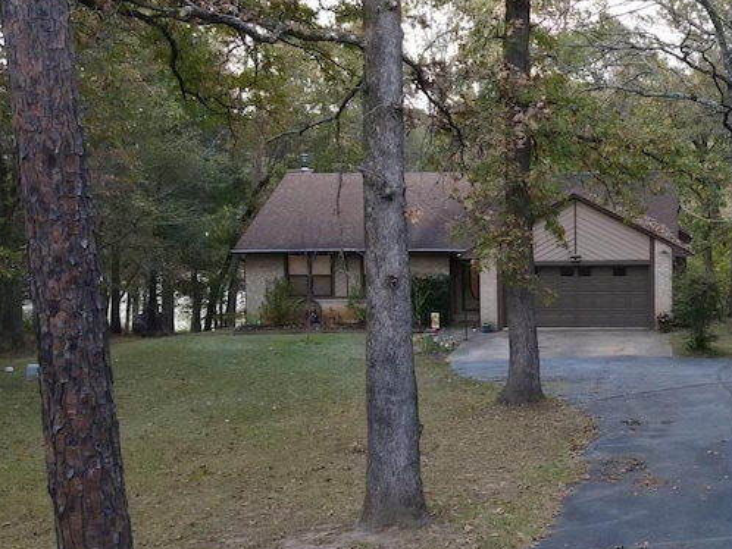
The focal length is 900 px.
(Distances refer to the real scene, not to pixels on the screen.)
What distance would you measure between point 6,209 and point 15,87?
22295 millimetres

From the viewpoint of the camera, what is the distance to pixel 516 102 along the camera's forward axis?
12.3 metres

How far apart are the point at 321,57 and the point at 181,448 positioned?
19.0ft

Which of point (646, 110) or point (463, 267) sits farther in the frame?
point (463, 267)

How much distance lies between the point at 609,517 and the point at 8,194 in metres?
22.4

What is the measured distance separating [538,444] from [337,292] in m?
20.6

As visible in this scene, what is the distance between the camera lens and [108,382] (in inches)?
216

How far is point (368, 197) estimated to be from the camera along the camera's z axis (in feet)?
25.8

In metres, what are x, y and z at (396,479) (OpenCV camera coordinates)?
(0.26, 1.79, 7.84)

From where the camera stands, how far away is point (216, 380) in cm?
1991

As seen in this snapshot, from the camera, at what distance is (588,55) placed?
21.3 metres

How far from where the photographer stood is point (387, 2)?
315 inches

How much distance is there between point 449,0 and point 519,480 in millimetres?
7207

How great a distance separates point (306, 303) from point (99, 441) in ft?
86.6

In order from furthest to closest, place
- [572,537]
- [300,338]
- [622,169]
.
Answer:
[300,338] > [622,169] > [572,537]

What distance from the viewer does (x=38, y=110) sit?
5.39 meters

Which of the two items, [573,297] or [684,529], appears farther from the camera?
[573,297]

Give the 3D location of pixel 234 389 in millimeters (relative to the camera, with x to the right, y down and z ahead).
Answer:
(-2701, 2373, 18613)

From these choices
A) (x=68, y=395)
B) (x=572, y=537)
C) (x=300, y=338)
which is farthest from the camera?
(x=300, y=338)

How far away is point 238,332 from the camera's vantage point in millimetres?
30967

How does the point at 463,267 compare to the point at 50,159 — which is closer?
the point at 50,159

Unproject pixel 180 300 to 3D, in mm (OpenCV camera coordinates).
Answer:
(-10601, 1475, 51879)

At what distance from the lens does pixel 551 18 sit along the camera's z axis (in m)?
16.4
